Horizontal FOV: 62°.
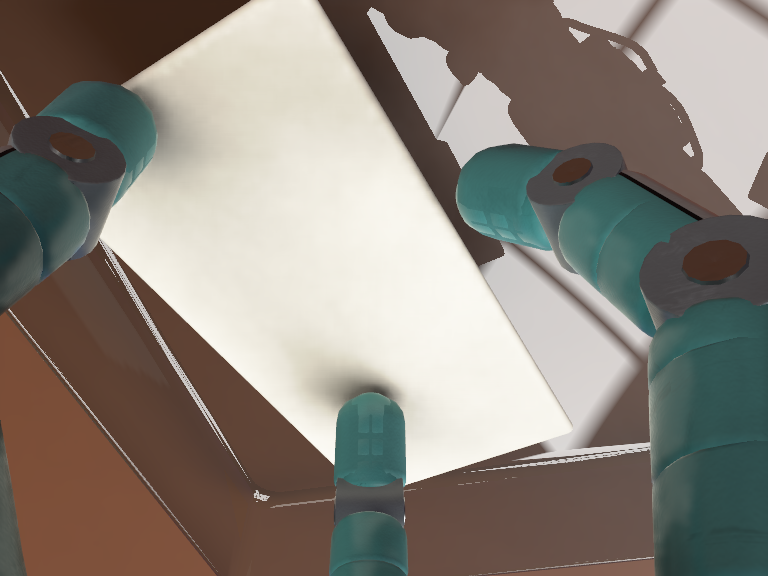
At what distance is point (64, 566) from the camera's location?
1.098ft

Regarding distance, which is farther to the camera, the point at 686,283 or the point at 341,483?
the point at 341,483

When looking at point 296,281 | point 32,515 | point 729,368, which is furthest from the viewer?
point 32,515

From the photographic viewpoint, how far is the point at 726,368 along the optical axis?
0.065 m

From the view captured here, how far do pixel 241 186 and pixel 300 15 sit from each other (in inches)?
1.47

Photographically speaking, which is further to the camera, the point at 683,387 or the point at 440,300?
the point at 440,300

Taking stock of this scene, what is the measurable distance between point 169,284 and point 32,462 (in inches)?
7.07

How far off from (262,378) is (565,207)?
3.91 inches

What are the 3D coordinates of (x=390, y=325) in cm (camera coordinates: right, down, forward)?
(0.2, 0.9, 15.8)

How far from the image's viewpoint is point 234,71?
0.118 m

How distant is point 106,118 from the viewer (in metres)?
0.105

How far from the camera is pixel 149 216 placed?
0.453 feet

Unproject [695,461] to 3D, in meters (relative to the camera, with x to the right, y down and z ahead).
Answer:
(0.029, 0.016, 0.061)

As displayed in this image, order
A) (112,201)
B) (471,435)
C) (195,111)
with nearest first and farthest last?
1. (112,201)
2. (195,111)
3. (471,435)

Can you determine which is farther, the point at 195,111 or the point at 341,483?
the point at 341,483

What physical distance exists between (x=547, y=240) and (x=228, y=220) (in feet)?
0.222

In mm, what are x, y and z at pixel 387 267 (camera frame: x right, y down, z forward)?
(1, -5, 146)

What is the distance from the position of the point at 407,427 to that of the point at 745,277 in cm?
12.2

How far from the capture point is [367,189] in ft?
0.438

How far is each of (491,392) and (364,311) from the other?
44 millimetres

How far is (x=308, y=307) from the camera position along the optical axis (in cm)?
15.4

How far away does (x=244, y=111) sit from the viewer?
0.403ft

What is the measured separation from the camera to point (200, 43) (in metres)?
0.115
